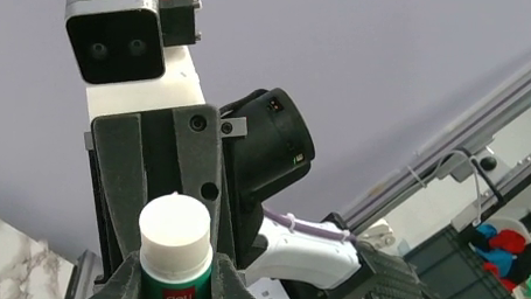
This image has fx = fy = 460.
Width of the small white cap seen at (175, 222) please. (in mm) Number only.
17

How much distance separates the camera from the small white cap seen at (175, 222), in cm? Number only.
11.4

